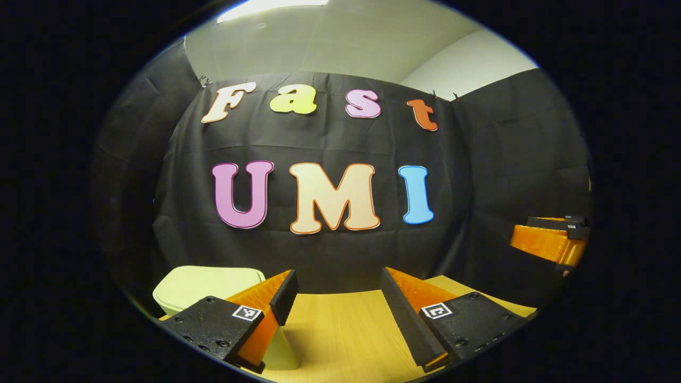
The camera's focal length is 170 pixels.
How far does the spot at column 399, row 235 lie from the point of view of this shot? Use a full sentence.
Along the camera's viewing axis, the spot at column 399, row 235 is 64.9 centimetres out.
What's the straight distance from the spot at column 420, row 152 over to the spot at column 230, row 102? Use a full sentence.
A straight line from the spot at column 420, row 152 to the spot at column 230, row 102 would be 100.0 centimetres long.
Find the depth of the spot at column 267, row 272. Use a full sentence.
Along the camera's viewing axis, the spot at column 267, row 272 is 57.3 centimetres out.
Report the depth value at the spot at column 206, row 166. Use a full sentence.
The depth at the spot at column 206, row 166 is 56.9 centimetres.
